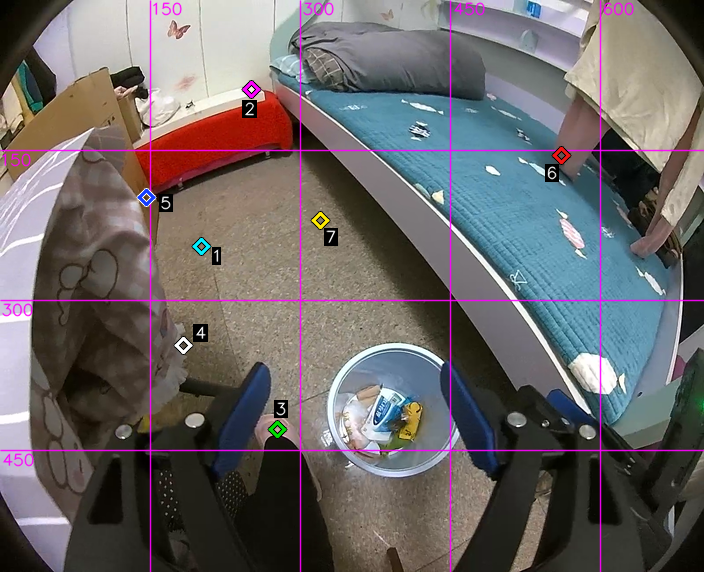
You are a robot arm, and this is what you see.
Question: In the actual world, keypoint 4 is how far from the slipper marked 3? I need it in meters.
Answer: ~0.425 m

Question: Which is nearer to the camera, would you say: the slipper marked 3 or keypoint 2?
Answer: the slipper marked 3

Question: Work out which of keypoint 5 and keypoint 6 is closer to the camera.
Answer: keypoint 6

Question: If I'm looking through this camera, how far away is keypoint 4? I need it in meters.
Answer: ~0.727 m

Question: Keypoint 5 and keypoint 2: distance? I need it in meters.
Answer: ~0.768 m

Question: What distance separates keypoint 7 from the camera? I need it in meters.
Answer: ~1.043 m

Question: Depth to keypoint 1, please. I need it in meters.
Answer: ~0.946 m

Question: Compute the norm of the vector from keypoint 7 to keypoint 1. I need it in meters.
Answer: ~0.500 m

